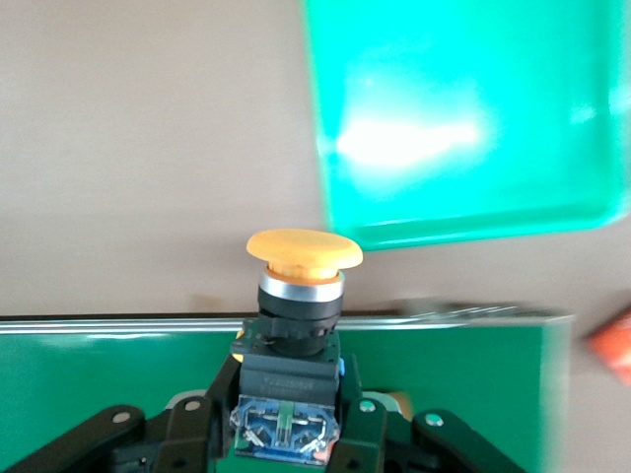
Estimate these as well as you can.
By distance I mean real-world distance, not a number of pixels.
straight-line distance point (x=474, y=150) to point (x=365, y=45): 13 centimeters
straight-line distance the yellow-capped button seen at (x=303, y=251) to point (x=235, y=65): 28 centimeters
straight-line distance point (x=491, y=196) to point (x=182, y=183): 29 centimeters
straight-line distance point (x=103, y=330) to point (x=281, y=151): 22 centimeters
the yellow-capped button seen at (x=303, y=251) depth from viewpoint: 12 centimeters
depth of point (x=491, y=196): 35 centimeters
depth to point (x=235, y=65): 35 centimeters
